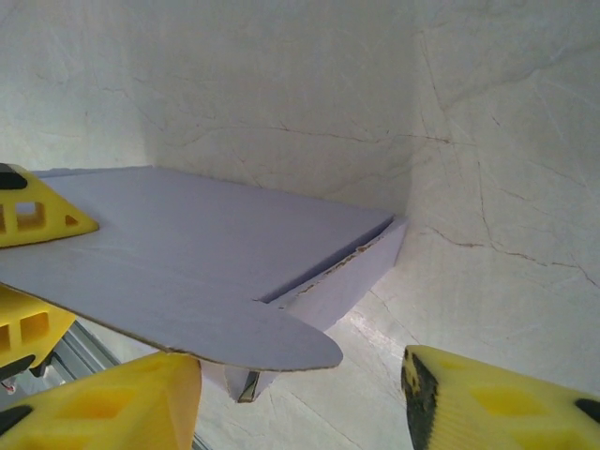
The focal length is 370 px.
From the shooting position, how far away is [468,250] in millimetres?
186

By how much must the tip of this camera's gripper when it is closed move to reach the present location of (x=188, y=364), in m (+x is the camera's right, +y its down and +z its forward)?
(-0.027, -0.002, -0.006)

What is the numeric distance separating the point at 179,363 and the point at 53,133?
375 mm

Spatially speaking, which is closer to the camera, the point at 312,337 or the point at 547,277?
the point at 312,337

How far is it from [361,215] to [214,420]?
0.683 ft

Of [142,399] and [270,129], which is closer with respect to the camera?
[142,399]

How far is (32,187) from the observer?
130 mm

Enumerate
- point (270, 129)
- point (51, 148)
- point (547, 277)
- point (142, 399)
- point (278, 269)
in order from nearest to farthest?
point (142, 399) < point (278, 269) < point (547, 277) < point (270, 129) < point (51, 148)

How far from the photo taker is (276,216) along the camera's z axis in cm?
18.1

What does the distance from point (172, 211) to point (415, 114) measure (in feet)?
0.440

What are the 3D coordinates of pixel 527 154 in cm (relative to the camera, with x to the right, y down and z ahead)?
(10.8, -3.4, 17.0)

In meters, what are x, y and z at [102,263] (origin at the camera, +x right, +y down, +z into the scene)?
(-0.063, 0.012, 0.119)

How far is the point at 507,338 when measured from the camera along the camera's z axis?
0.181m

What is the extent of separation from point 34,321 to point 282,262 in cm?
10.0

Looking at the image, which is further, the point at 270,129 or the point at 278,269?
the point at 270,129

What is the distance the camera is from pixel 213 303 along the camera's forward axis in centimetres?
9.7

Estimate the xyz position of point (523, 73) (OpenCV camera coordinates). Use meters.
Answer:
(0.105, -0.070, 0.168)

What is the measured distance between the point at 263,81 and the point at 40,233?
0.523 feet

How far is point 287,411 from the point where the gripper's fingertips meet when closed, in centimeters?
18.4

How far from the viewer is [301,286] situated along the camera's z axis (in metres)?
0.117

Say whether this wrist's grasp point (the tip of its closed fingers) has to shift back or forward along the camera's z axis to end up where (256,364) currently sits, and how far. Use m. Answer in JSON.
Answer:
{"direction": "back", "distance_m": 0.021}

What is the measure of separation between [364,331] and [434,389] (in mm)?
146

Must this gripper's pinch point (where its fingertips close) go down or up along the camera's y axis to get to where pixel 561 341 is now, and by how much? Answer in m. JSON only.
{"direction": "down", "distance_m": 0.019}

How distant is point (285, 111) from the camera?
231 mm

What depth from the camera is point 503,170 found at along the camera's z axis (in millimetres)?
175

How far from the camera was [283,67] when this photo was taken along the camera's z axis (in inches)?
9.04

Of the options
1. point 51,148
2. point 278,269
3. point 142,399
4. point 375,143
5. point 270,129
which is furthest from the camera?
point 51,148
